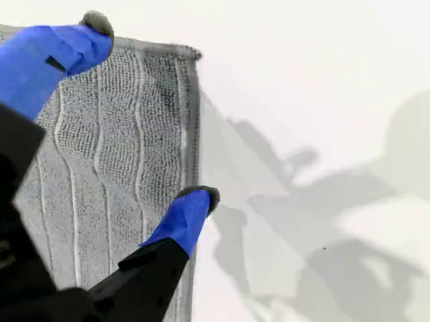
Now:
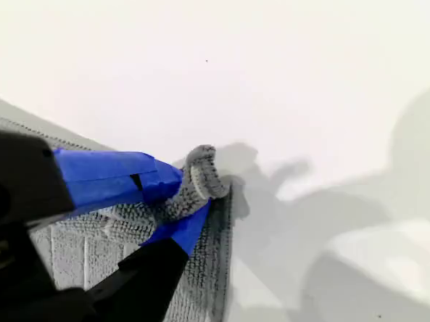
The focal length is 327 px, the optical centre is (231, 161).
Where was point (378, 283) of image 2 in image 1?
[334, 224]
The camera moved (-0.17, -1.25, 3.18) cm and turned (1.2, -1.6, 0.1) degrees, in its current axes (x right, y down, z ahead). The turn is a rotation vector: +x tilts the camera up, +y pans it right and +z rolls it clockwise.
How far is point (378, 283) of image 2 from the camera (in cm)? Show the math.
Match in image 1: (334, 224)
Lens distortion: small
Without the rotation = (334, 224) rotated by (-1.2, 1.6, -0.1) degrees = (345, 232)
Shift in y = 232 − 283 = -51 px
Pixels from centre = 232 − 161 = 71 px
Depth = (focal length × move down − pixels from centre × move ahead) / shift = (327 × (-1.25) − 71 × 3.18) / (-51) = (-408.75 − 225.78) / (-51) = -634.53 / (-51) = 12.4 cm
